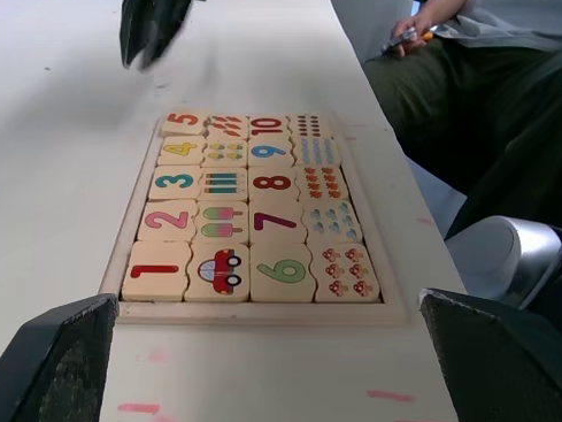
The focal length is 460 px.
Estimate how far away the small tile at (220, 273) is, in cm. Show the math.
Physical size ≈ 2.8 cm
Opposite edges: (187, 273), (249, 273)
Apparent size = 249 − 187 = 62 px
Distance from the camera = focal length × physical size ÷ apparent size = 460 × 2.8 ÷ 62 = 20.8 cm
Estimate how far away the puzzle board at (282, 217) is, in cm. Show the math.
Physical size ≈ 13.2 cm
Opposite edges: (124, 216), (372, 218)
Apparent size = √((372 − 124)² + (218 − 216)²) = 248 px
Distance from the camera = focal length × physical size ÷ apparent size = 460 × 13.2 ÷ 248 = 24.5 cm
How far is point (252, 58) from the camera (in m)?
0.435
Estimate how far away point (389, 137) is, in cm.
31.4
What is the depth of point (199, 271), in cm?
20.9
